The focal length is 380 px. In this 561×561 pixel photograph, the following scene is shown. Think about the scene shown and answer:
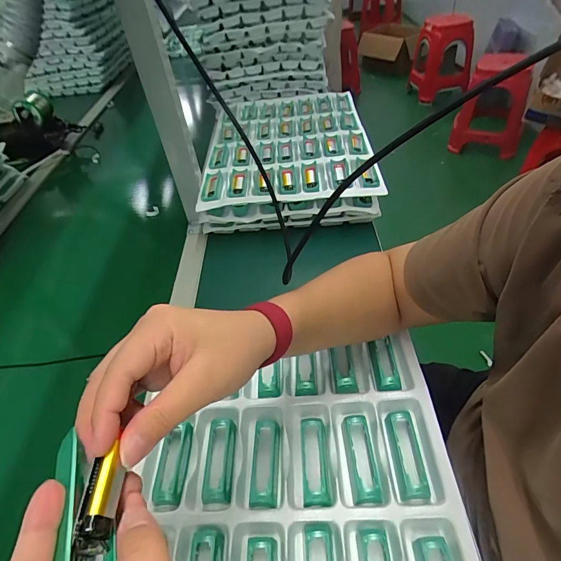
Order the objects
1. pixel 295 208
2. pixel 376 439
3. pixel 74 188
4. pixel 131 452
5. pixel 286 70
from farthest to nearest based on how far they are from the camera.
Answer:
pixel 74 188, pixel 286 70, pixel 295 208, pixel 376 439, pixel 131 452

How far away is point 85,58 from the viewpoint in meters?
1.415

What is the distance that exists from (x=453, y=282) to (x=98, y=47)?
1.604m

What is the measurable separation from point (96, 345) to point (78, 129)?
62.6 cm

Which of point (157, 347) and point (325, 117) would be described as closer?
point (157, 347)

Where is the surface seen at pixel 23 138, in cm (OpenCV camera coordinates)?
(-69.0, -38.2, 100.8)

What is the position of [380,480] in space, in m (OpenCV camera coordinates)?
(0.095, 0.188, 0.354)

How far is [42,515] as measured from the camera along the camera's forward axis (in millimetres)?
193

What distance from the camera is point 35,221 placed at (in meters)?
1.162

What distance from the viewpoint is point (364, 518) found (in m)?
0.337

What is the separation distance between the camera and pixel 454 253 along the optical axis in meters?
0.344

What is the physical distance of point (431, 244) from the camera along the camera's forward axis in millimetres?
383

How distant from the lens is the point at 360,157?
2.269 feet

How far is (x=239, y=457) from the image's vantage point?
39.2cm

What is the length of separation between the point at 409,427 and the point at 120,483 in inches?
11.28

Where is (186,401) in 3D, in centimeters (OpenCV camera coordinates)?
(-5.9, 7.5, 23.3)

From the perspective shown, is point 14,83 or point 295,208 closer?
point 295,208

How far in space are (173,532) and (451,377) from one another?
1.474 ft

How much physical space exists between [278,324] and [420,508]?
0.709 ft

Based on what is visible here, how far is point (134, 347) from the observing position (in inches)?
9.02

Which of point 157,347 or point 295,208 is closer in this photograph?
point 157,347

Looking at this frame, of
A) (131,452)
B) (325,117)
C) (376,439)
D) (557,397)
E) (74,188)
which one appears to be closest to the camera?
(131,452)

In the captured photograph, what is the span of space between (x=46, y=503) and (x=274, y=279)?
50.2cm
